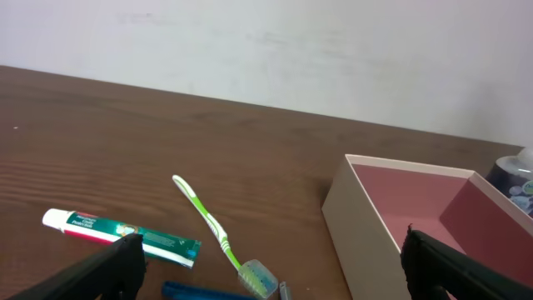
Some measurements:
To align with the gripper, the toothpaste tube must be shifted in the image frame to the right.
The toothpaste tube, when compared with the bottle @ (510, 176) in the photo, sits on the left.
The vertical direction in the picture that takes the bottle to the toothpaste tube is down.
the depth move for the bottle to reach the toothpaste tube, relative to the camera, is closer
